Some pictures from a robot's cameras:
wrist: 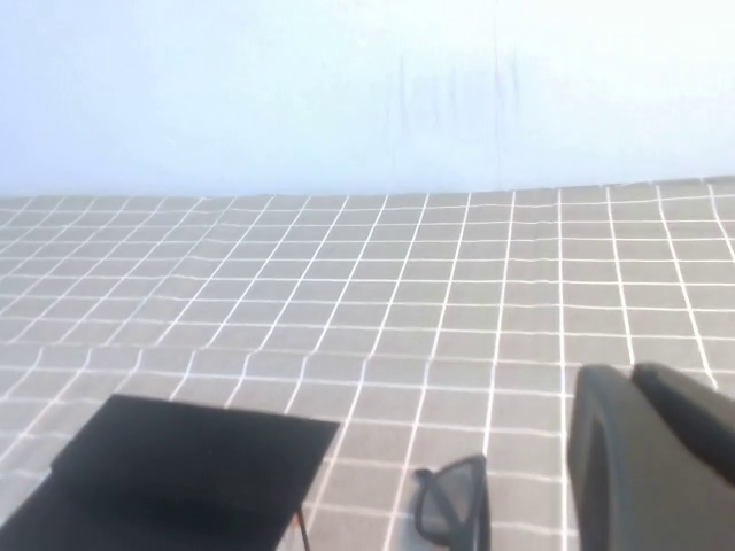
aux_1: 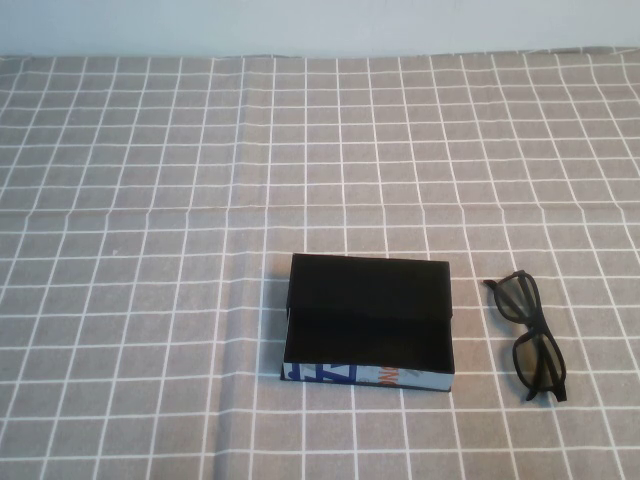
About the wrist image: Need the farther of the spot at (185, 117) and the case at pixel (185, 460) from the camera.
the spot at (185, 117)

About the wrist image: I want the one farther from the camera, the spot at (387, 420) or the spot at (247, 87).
the spot at (247, 87)

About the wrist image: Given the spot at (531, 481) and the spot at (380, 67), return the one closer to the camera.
the spot at (531, 481)

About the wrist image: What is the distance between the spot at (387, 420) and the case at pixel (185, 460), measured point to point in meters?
0.136 m

